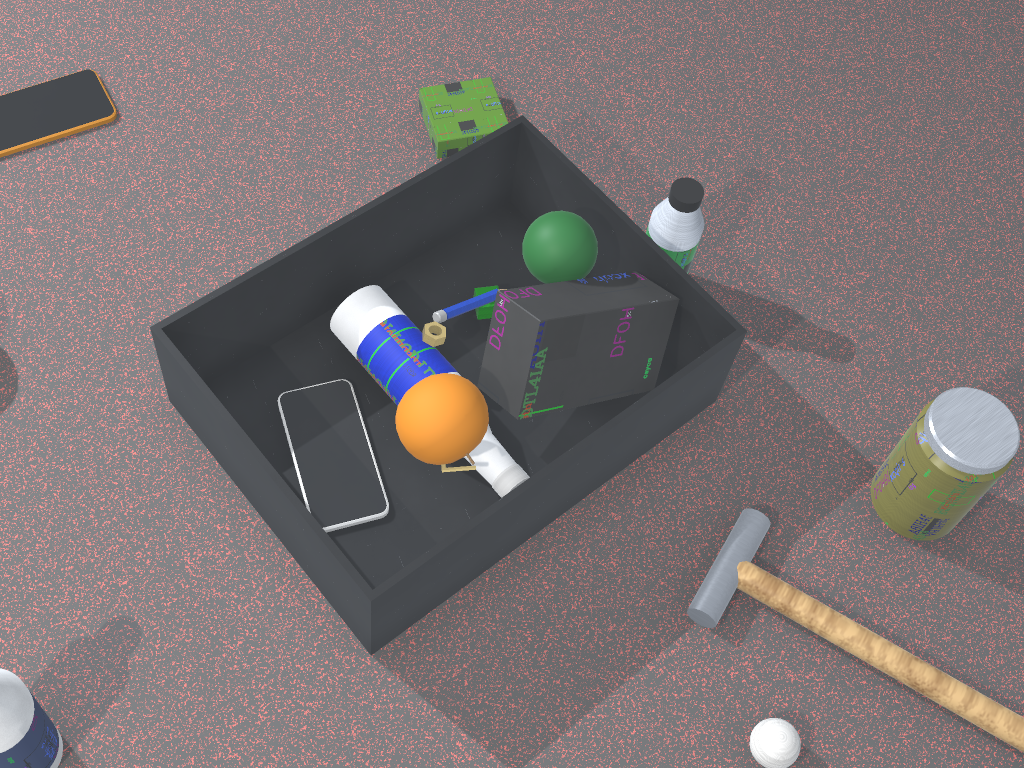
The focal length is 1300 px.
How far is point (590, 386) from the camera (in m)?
1.125
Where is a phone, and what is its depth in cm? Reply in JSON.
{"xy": [333, 455], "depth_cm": 113.5}
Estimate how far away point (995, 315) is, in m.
1.296
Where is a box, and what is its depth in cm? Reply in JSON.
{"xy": [460, 114], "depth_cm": 133.1}
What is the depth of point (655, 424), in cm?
113.1
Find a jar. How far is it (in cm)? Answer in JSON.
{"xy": [945, 463], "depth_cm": 105.3}
